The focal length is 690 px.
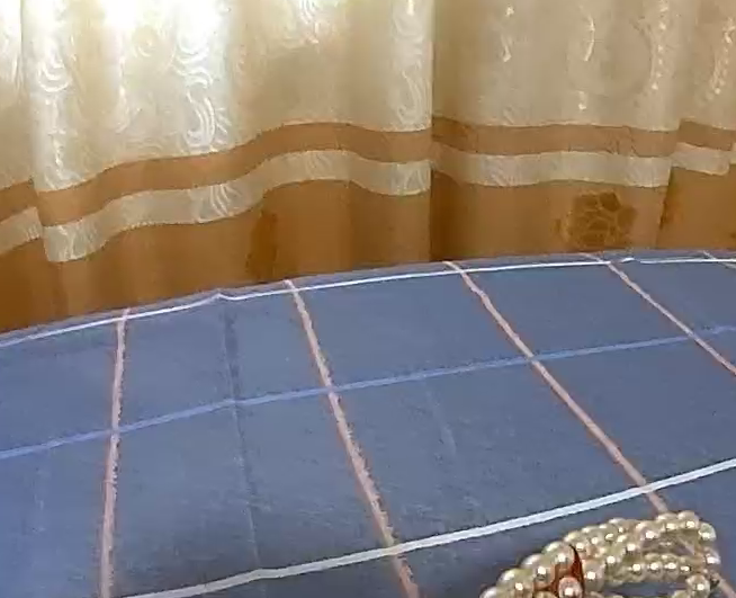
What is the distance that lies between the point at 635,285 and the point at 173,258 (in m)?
0.450

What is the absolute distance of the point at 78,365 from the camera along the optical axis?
30.4 centimetres

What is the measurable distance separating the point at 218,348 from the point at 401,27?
44.3 cm

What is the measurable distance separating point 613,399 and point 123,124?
51.8cm

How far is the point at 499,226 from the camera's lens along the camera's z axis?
2.474ft

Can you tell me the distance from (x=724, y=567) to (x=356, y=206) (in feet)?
2.002

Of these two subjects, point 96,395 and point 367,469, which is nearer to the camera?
point 367,469

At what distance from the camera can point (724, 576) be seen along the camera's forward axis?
177 millimetres

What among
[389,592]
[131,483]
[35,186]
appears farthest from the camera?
[35,186]

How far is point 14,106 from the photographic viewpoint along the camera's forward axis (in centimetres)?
61.5

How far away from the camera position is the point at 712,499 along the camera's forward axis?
8.28 inches

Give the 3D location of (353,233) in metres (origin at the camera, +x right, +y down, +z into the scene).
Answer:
(-0.016, -0.072, 0.762)

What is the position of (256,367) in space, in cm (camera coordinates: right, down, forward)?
(-4.8, 2.8, 29.6)

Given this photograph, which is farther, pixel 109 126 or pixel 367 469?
pixel 109 126

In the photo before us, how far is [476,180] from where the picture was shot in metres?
0.738

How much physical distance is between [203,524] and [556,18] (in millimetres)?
651

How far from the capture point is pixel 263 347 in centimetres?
31.0

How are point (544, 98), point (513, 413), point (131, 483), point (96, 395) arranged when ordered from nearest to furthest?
point (131, 483), point (513, 413), point (96, 395), point (544, 98)

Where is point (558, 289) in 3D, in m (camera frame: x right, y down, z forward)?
(0.101, -0.007, 0.364)

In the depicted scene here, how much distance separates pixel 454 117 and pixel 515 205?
119 mm

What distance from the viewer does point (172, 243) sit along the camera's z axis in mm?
661

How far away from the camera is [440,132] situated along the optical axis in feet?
2.421

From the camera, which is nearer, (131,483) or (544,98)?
(131,483)
